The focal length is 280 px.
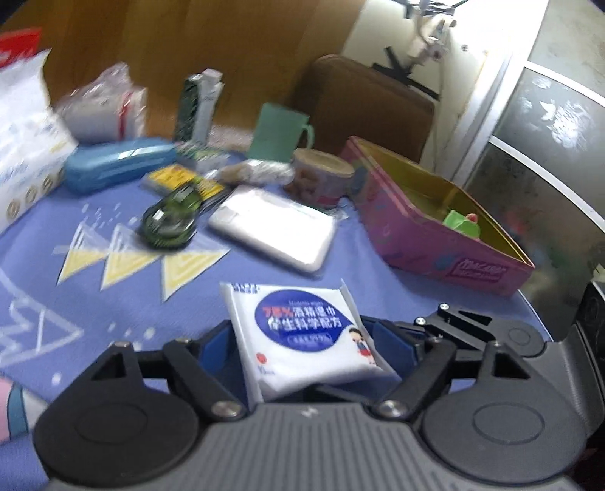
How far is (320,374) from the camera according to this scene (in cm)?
12.5

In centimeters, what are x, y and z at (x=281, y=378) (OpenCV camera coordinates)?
(-1.3, 5.2, 11.5)

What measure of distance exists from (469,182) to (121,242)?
802mm

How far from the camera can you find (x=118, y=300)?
14.9 centimetres

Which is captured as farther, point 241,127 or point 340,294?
point 241,127

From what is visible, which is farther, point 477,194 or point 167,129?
point 477,194

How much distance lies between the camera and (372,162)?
1.219ft

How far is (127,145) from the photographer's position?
0.804ft

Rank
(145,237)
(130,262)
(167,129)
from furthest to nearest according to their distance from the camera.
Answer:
(167,129)
(145,237)
(130,262)

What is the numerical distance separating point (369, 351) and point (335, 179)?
0.808ft

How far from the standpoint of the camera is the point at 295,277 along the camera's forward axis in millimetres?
234

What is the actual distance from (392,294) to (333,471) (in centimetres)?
23.5

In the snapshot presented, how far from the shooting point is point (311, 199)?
35.4cm

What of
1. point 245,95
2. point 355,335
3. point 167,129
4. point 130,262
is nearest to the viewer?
point 355,335

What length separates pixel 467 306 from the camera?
1.001 ft

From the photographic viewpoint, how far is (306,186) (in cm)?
34.8

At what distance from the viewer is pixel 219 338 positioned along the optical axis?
118 mm

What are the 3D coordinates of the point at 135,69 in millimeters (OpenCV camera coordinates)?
(-296, -321, 324)

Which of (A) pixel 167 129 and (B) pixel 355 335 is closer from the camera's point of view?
(B) pixel 355 335

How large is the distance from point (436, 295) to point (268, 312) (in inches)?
8.87

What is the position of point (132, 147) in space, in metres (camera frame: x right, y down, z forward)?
(-0.196, -0.123, 0.246)

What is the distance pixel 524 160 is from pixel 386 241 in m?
0.55

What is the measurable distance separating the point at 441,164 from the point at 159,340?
79.8 cm
